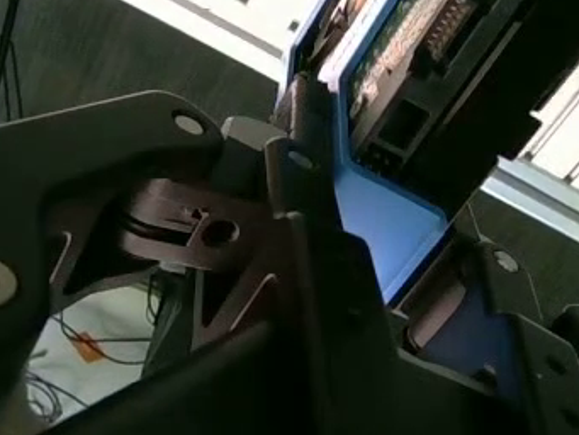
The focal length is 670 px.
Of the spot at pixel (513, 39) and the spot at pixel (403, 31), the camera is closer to the spot at pixel (513, 39).
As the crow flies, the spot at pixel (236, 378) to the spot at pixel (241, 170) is 1.8 in.
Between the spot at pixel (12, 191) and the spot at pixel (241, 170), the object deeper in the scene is the spot at pixel (241, 170).
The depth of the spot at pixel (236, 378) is 3.0 in.
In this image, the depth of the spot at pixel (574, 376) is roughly 3.7 in.
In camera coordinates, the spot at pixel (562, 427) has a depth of 3.3 in.
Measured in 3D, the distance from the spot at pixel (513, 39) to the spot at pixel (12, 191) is 3.3 in.
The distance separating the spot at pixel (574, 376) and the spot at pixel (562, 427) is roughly 0.5 in.
